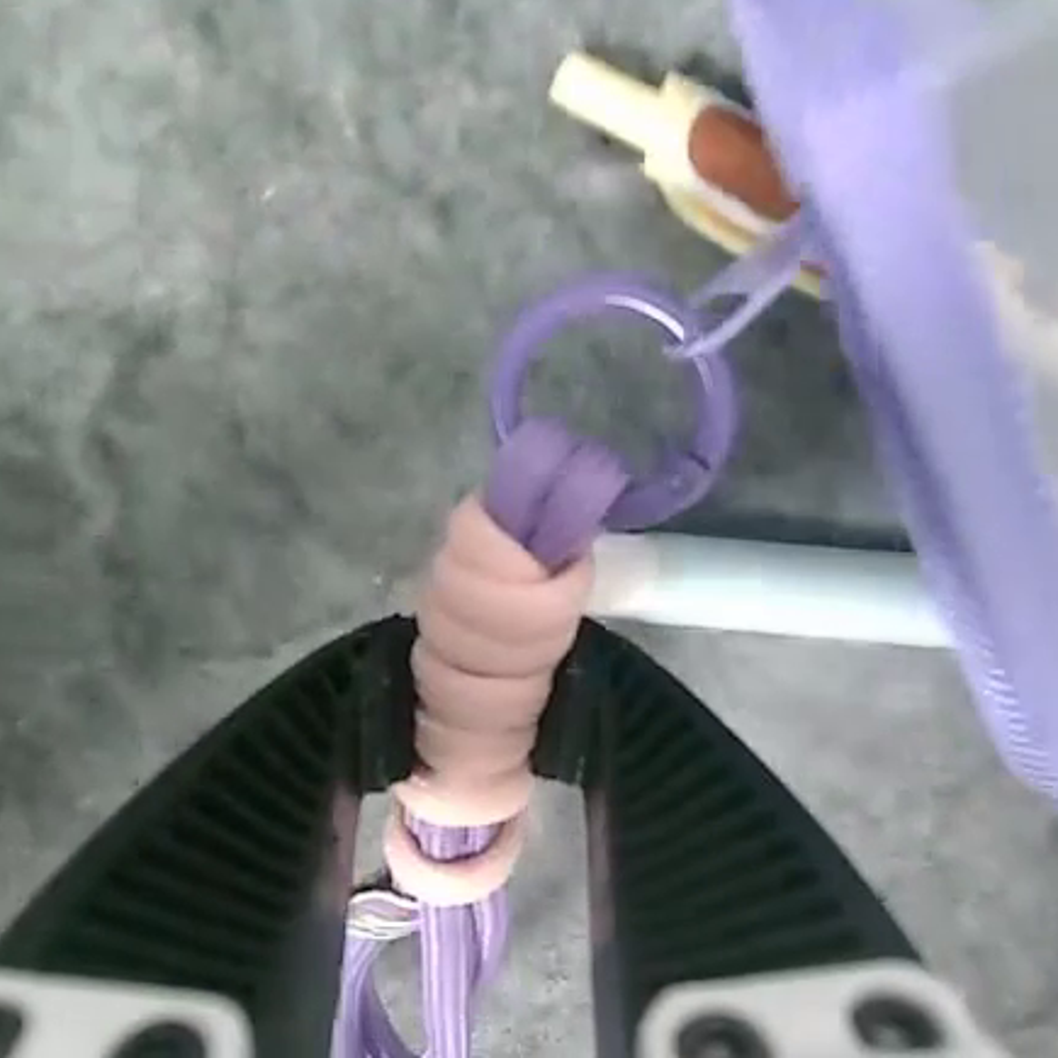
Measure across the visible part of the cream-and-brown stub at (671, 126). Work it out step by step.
Real span ≈ 2.7 cm
Edges: (595, 56), (778, 223)
Span in pixels = √((778 - 595)² + (223 - 56)²) = 248 px
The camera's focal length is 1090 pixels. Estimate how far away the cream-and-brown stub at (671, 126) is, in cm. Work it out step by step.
Depth = focal length × real span / span in pixels = 1090 × 2.7 / 248 = 11.9 cm
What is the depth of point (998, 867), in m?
0.182
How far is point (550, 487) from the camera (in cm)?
10.7
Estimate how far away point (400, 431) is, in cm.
14.4
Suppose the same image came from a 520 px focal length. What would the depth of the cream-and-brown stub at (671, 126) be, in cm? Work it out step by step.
Depth = focal length × real span / span in pixels = 520 × 2.7 / 248 = 5.7 cm
